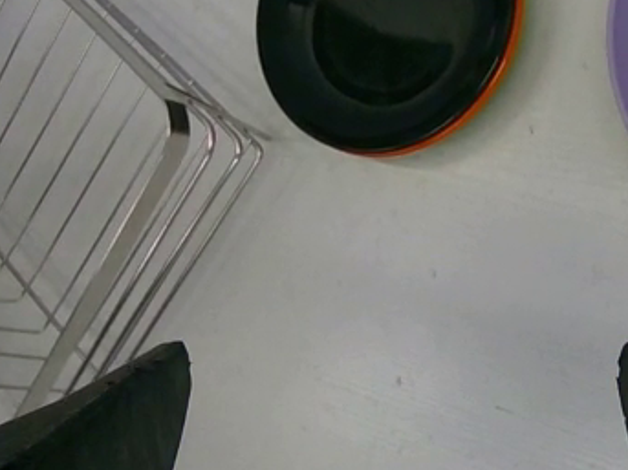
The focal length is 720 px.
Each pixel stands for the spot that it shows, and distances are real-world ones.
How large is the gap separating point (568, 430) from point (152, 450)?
0.277 metres

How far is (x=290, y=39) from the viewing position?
411mm

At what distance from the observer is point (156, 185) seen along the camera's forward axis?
360 mm

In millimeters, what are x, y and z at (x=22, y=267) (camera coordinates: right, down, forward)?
(-213, 25, 562)

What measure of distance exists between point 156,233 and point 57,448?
0.405 metres

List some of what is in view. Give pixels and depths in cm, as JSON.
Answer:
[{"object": "black plate", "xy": [387, 8], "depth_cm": 38.8}]

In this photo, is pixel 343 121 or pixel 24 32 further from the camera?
pixel 24 32

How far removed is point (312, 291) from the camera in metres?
0.433

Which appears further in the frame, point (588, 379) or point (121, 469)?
point (588, 379)

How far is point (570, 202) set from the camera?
0.351 m

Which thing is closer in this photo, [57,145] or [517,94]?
[517,94]

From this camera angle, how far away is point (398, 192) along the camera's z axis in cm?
40.3

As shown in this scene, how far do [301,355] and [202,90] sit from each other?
0.590 feet

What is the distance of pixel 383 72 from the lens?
390 mm

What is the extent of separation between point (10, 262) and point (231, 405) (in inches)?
8.66

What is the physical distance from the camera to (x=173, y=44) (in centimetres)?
48.9

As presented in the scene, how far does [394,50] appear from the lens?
38.6cm

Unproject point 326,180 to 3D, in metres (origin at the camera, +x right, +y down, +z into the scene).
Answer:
(0.009, -0.032, 0.428)
